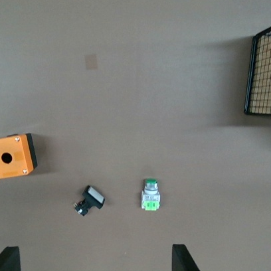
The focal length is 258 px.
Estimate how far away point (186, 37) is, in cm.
51.3
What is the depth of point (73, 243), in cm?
60.2
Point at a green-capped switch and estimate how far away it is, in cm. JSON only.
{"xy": [150, 195], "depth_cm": 55.0}
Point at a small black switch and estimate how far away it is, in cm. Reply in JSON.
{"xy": [88, 201], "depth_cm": 54.2}
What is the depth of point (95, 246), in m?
0.60
